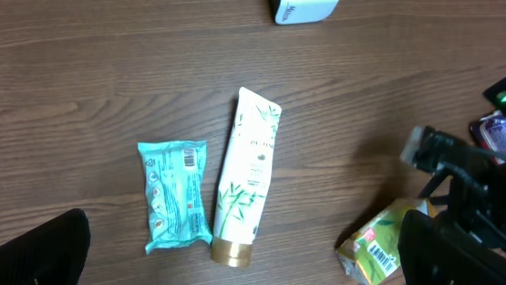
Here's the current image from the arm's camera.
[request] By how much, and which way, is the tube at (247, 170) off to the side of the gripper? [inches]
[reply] right 0.4 inches
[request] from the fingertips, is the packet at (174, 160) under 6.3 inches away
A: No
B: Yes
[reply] A
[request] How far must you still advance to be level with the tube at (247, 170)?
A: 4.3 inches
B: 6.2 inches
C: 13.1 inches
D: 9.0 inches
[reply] D
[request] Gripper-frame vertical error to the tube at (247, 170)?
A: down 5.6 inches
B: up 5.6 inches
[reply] A
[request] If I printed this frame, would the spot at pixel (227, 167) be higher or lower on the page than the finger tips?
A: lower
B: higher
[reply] B
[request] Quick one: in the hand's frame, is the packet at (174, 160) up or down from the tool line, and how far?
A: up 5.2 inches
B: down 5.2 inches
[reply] B
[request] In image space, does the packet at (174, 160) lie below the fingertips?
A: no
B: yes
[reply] A
